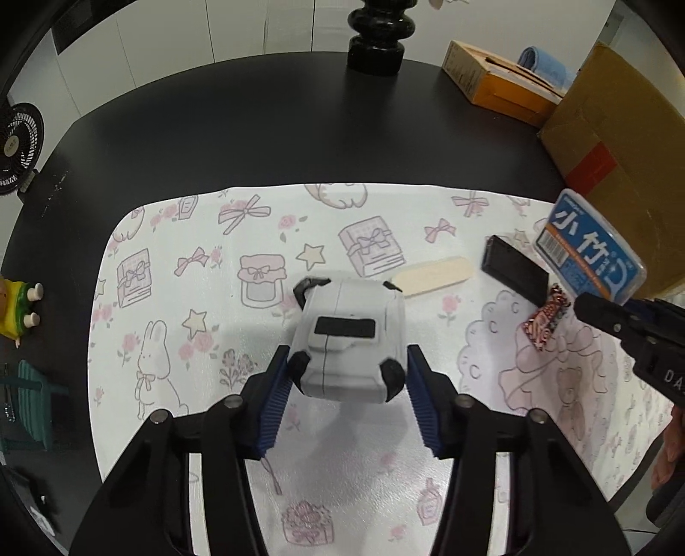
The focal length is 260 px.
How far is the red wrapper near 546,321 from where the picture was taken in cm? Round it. 16 cm.
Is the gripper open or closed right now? The gripper is partly open, with its fingers on either side of the white case.
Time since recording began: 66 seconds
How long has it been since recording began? It has been 66 seconds since recording began.
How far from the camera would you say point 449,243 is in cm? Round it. 18 cm.
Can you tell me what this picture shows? A gripper with two dark fingers is around a small white case with black corners, above a dark table with a pale mat printed with bunnies, bows and flowers, where a few small items and some boxes also sit.
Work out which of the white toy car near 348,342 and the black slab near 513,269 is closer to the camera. The white toy car.
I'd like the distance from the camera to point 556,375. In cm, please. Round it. 15 cm.
